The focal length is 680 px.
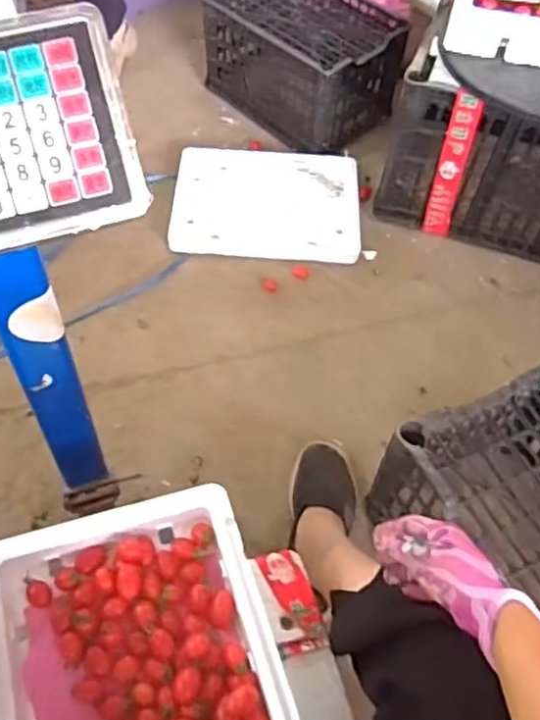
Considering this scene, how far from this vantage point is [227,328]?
1.148 metres

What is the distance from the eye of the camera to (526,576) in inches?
29.71

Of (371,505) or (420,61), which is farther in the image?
(420,61)

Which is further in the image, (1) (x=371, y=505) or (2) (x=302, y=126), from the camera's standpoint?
(2) (x=302, y=126)

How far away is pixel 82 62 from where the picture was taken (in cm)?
44.9

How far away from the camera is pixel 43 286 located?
1.902ft

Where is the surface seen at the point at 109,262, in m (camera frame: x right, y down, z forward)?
(-0.299, -0.180, 1.210)

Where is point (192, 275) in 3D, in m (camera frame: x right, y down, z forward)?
(-0.143, -0.153, 1.195)

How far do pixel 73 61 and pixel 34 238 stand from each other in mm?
124

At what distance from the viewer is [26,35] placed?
438mm

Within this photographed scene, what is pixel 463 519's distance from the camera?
792 millimetres

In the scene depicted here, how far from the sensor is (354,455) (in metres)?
1.072

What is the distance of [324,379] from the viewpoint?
1136mm

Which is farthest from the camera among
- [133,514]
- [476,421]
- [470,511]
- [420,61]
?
[420,61]

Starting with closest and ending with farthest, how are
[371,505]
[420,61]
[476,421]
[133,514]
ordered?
[133,514]
[476,421]
[371,505]
[420,61]

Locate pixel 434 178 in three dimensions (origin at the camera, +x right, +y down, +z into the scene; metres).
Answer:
(0.276, -0.315, 1.194)

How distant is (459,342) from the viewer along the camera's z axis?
3.863 feet

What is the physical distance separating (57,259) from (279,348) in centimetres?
43.6

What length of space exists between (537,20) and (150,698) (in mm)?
1030

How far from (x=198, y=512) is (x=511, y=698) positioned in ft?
1.063

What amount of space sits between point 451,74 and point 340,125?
0.336 m

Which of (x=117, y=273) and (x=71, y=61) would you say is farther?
(x=117, y=273)

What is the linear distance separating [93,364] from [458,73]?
2.400ft
